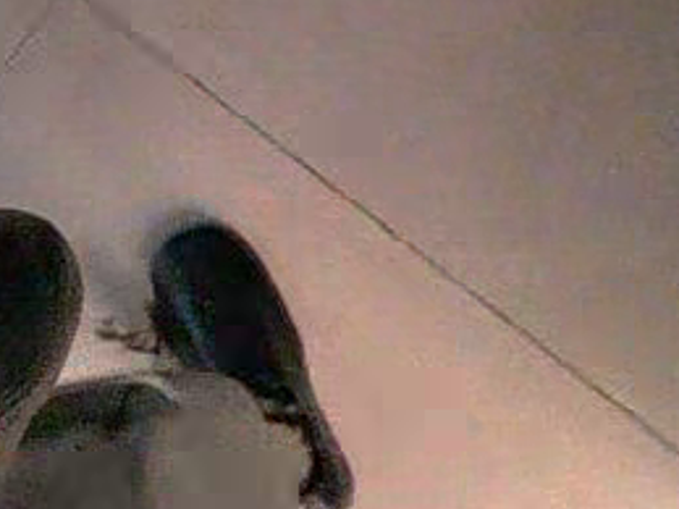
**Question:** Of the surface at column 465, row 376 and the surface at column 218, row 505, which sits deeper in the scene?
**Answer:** the surface at column 465, row 376

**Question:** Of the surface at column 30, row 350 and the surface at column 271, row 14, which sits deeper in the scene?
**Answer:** the surface at column 271, row 14

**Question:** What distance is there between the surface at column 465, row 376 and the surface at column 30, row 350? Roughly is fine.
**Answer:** approximately 21 inches

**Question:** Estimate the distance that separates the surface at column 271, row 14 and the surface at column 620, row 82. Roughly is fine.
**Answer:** approximately 8 inches

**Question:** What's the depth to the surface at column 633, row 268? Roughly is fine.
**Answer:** approximately 24 inches

